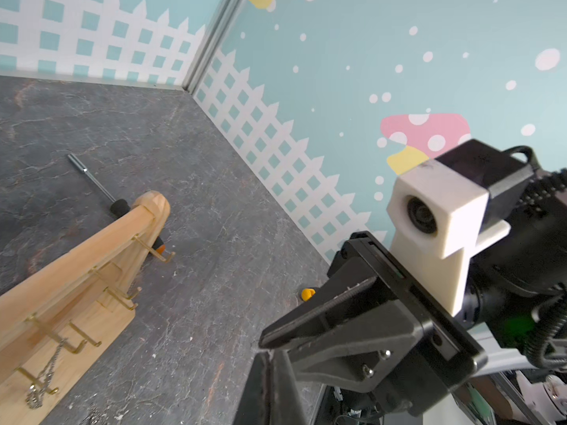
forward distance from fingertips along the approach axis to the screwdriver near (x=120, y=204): 30.5 cm
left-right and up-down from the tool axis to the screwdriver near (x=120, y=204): left 22.6 cm; down 7.4 cm
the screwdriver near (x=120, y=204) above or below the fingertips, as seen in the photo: above
